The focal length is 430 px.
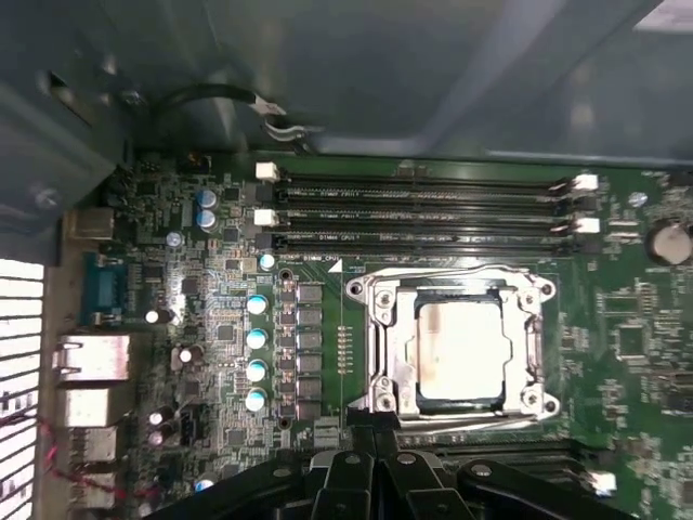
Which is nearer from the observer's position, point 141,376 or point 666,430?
point 141,376

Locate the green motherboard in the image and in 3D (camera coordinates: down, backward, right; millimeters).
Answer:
(217, 324), at (27, -195, -59)

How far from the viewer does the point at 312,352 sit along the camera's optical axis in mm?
197

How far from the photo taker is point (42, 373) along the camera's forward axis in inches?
6.00

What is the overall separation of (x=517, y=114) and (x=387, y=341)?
0.361 feet

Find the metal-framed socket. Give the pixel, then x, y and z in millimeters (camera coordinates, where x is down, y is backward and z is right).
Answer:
(374, 324), at (27, -199, 13)

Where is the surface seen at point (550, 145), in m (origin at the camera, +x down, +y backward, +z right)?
(-0.056, -0.199, 0.095)

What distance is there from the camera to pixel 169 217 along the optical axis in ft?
0.65

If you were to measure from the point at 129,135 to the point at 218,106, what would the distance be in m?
0.04

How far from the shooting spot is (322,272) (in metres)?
0.20

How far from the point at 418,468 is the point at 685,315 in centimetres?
19.4

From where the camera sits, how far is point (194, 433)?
0.590ft

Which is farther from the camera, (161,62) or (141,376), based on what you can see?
(141,376)

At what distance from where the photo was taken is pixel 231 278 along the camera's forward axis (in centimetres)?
19.7

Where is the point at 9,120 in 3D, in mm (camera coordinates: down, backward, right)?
(-34, -100, -80)

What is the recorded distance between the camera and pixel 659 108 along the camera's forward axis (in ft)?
0.53

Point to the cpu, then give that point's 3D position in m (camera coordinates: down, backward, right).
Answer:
[460,347], at (0.038, -0.198, 0.053)

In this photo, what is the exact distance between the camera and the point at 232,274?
198 mm

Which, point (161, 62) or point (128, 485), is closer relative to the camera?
point (161, 62)

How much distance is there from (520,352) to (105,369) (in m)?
0.18
